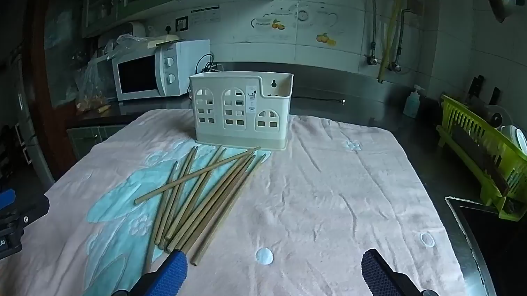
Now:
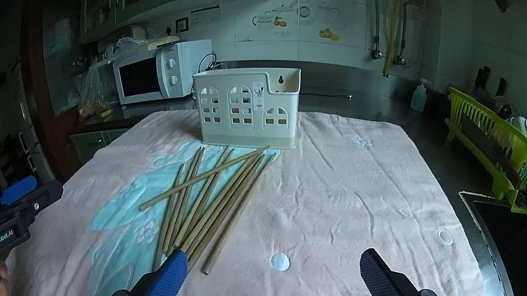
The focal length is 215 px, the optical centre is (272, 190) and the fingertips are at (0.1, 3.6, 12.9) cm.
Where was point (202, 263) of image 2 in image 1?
[192, 254]
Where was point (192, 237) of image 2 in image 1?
[183, 230]
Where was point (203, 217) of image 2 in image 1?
[195, 212]
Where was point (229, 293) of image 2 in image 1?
[216, 283]
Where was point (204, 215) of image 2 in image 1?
[196, 211]
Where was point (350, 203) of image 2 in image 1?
[334, 204]
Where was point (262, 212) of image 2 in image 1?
[250, 209]
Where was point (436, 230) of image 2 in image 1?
[418, 232]
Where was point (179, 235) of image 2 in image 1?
[171, 228]
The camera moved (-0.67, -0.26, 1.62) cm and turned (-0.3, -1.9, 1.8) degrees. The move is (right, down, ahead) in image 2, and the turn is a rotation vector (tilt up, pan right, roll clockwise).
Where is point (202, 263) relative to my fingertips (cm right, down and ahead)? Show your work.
Match in image 1: (192, 254)
Lens distortion: small
With the camera's turn undone = (192, 254) rotated by (0.3, 1.9, -1.8) degrees = (202, 254)
Parallax in y = 254 - 263 = -9 px, too small to triangulate
Depth ~ 21.0 cm
Right of the camera ~ -7.4 cm
Down from the camera ~ 7.7 cm
From the fingertips = (right, down, depth) - fingertips = (-7.4, 7.7, 21.0) - (0.1, 3.6, 12.9) = (-7.5, 4.1, 8.1) cm
Is that point where the fingertips would close? no
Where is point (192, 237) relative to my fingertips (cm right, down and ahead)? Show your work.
Match in image 1: (183, 230)
Lens distortion: small
With the camera's turn undone = (183, 230) rotated by (0.3, 1.9, -1.8) degrees = (193, 231)
Parallax in y = 231 - 237 = -6 px, too small to triangulate
Depth ~ 22.6 cm
Right of the camera ~ -9.0 cm
Down from the camera ~ 5.3 cm
From the fingertips = (right, down, depth) - fingertips = (-9.0, 5.3, 22.6) - (0.1, 3.6, 12.9) = (-9.1, 1.7, 9.7) cm
Is that point where the fingertips would close? no
